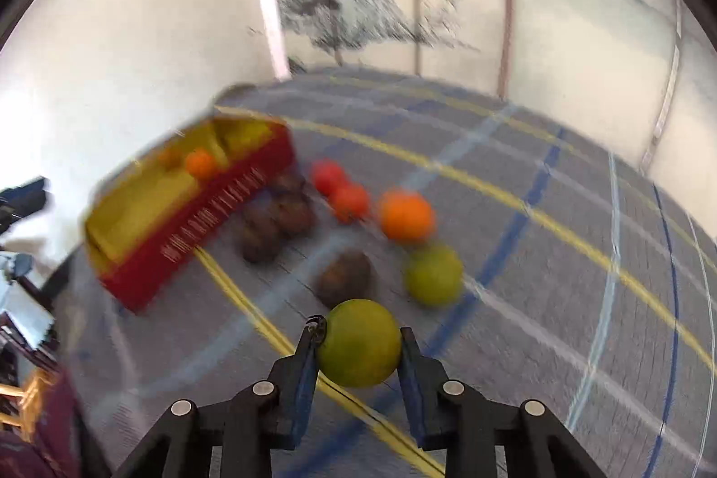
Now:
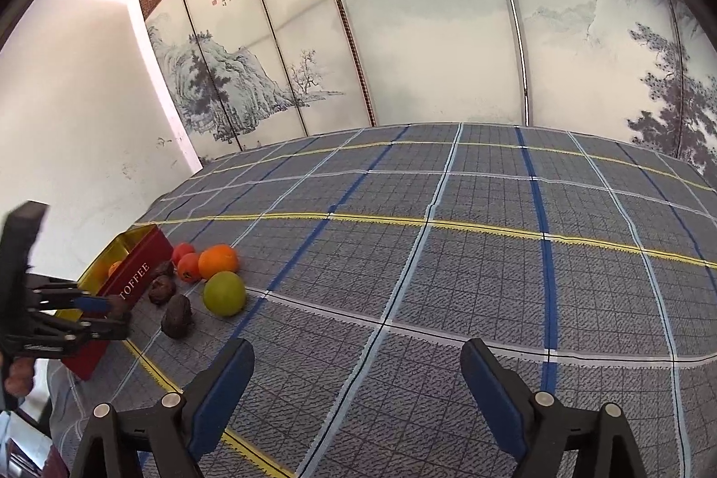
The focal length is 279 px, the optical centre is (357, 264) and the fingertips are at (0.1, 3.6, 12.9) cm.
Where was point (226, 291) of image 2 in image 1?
[447, 276]
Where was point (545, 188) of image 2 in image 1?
[678, 272]
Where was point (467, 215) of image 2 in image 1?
[639, 274]
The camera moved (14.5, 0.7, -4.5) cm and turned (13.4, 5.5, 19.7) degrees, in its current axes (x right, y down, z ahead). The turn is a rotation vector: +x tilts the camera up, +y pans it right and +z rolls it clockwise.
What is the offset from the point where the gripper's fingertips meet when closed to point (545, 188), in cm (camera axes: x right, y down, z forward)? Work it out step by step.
Match in image 1: (678, 272)
Lens distortion: too large to triangulate
Depth by eye ≈ 23.9 cm
Right of the camera ≈ 20.0 cm
Down from the camera ≈ -8.1 cm
Offset = (right, down, depth) - fingertips = (20.0, -8.1, 23.9) - (0.1, 3.6, 12.9) = (19.9, -11.7, 11.0) cm
Between the fingers? no
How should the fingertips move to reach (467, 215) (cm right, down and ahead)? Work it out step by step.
Match in image 1: (639, 274)
Lens distortion: too large to triangulate
Depth by eye ≈ 23.6 cm
Right of the camera ≈ 9.9 cm
Down from the camera ≈ -4.5 cm
Offset = (right, down, depth) - fingertips = (9.9, -4.5, 23.6) - (0.1, 3.6, 12.9) = (9.8, -8.1, 10.7) cm
Between the fingers? no
